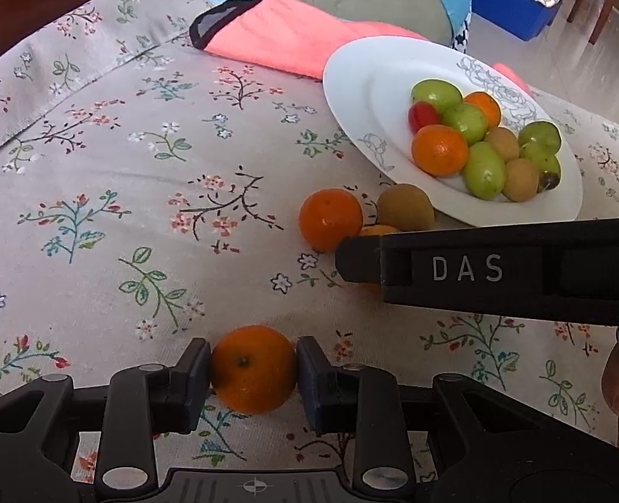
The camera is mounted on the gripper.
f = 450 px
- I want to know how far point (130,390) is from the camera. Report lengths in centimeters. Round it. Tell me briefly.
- Depth: 9 cm.
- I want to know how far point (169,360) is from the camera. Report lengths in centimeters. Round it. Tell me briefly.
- Depth: 16 cm.
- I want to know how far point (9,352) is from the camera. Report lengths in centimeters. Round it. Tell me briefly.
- Depth: 15 cm.
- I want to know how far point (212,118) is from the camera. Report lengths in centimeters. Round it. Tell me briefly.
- Depth: 26 cm.
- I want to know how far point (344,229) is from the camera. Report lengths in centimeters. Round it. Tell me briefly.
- Depth: 20 cm.
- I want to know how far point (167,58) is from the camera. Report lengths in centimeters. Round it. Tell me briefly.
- Depth: 31 cm.
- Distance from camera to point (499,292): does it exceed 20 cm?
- No
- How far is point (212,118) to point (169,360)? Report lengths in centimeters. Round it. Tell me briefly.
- Straight line: 16 cm.
